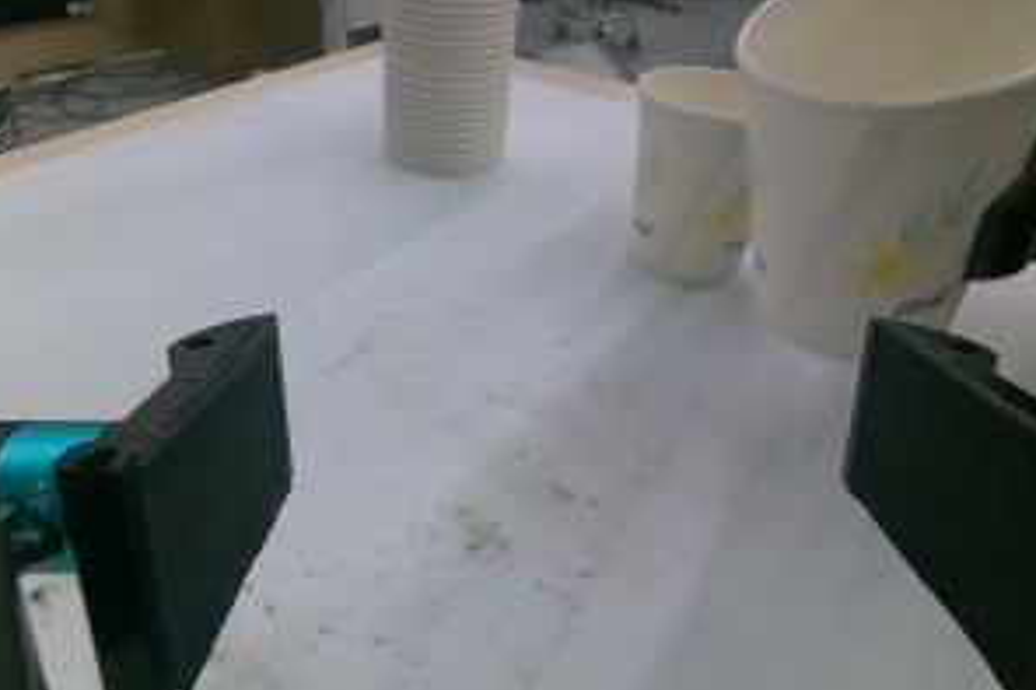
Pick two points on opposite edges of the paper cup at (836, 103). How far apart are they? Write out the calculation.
Real size ≈ 6.5 cm
Edge pixels: (737, 52), (998, 188)
Apparent size = √((998 - 737)² + (188 - 52)²) = 294 px
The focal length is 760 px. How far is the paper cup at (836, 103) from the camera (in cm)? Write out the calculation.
Distance from the camera = focal length × real size / apparent size = 760 × 6.5 / 294 = 16.8 cm
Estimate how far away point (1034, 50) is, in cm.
16.8
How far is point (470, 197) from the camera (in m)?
0.410
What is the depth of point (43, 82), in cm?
230.3
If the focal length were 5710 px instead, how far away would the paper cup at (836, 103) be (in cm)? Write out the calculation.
Distance from the camera = focal length × real size / apparent size = 5710 × 6.5 / 294 = 126.2 cm
